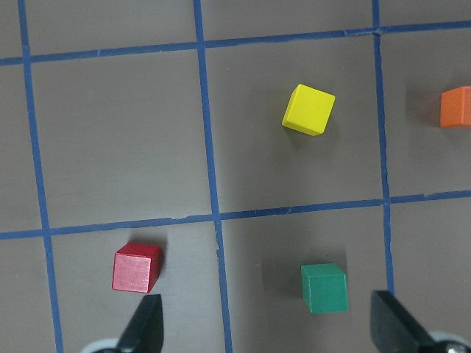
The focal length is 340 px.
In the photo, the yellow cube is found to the right of the gripper.
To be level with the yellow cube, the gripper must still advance twenty-eight centimetres.
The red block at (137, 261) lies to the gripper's left.
